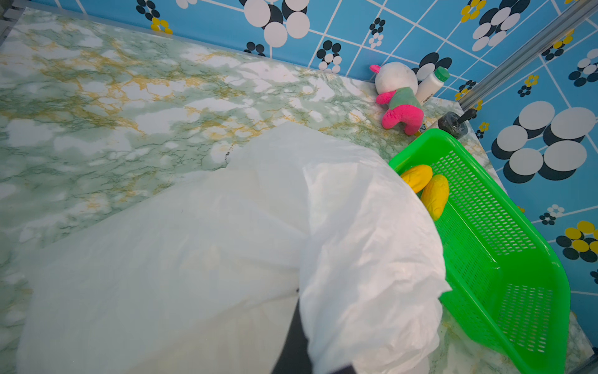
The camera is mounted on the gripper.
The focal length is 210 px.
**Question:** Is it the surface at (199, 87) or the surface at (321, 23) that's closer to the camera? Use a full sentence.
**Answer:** In the depth comparison of the surface at (199, 87) and the surface at (321, 23), the closer one is the surface at (199, 87).

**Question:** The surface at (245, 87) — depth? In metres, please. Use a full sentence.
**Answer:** The surface at (245, 87) lies at roughly 0.438 meters from the camera.

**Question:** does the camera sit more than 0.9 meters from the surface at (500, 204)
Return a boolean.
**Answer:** False

